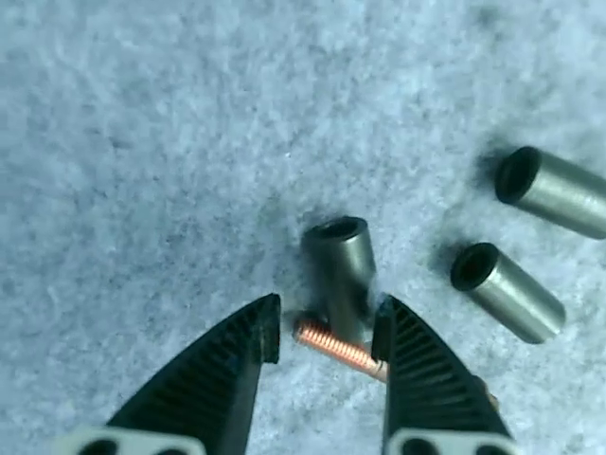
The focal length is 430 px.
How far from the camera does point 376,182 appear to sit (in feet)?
0.417

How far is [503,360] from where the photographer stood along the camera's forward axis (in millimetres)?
155

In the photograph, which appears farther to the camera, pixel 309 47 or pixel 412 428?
pixel 309 47

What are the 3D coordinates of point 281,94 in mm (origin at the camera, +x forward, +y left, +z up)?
(115, 9, 36)

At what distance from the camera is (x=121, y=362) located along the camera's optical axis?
13.4 cm

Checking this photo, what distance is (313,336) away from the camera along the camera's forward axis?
133 millimetres

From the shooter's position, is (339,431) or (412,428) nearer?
(412,428)

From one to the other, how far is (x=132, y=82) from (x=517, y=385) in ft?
0.533

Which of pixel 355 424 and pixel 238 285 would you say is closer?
pixel 238 285

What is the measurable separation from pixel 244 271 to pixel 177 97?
0.053 metres

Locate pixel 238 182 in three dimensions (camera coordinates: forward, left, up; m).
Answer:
(0.121, 0.022, 0.013)

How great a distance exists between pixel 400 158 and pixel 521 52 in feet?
0.146

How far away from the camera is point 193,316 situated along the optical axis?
0.434 ft

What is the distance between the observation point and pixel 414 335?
10.8 centimetres

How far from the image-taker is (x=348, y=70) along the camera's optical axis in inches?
4.56

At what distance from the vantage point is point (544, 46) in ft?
0.398

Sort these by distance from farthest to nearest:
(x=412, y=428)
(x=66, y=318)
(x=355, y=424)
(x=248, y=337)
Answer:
1. (x=355, y=424)
2. (x=66, y=318)
3. (x=248, y=337)
4. (x=412, y=428)

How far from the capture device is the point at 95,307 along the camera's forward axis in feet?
0.416

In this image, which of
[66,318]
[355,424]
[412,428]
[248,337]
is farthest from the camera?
[355,424]

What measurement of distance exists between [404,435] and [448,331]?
78 millimetres

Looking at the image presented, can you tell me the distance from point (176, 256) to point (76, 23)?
0.211ft

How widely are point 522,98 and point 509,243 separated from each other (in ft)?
0.149

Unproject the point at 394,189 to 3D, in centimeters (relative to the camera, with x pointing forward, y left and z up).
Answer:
(12.8, -2.4, 1.2)
